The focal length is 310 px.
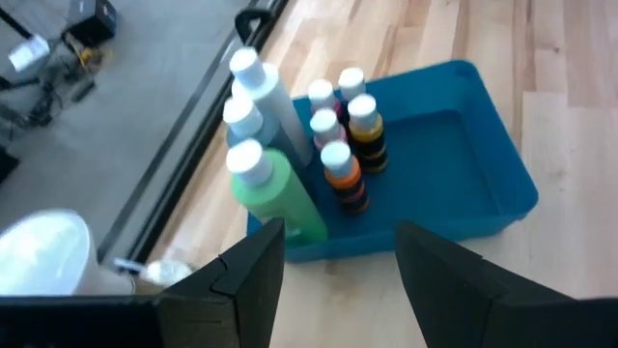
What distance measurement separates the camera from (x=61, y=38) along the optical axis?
8.608 feet

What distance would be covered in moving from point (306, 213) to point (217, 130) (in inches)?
10.48

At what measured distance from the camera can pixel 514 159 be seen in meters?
0.271

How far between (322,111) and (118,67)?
2741 mm

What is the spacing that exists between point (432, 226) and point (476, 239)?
6.8 cm

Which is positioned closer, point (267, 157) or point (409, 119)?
point (267, 157)

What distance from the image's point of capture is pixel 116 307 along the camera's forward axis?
0.116 ft

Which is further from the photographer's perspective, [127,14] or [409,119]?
[127,14]

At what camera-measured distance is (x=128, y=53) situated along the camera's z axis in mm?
2492

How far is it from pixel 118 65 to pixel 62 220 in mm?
2749

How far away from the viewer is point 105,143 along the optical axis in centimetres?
200.5

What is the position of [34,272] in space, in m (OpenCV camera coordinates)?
(-0.187, 0.064, 0.209)

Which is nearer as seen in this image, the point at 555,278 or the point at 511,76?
the point at 555,278

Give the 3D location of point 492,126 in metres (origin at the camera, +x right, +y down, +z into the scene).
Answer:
(0.177, -0.050, 0.303)

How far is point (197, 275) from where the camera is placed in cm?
6.7

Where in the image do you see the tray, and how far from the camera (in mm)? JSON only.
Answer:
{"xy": [488, 188], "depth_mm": 325}

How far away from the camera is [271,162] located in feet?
0.767

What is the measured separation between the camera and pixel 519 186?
26.9 cm
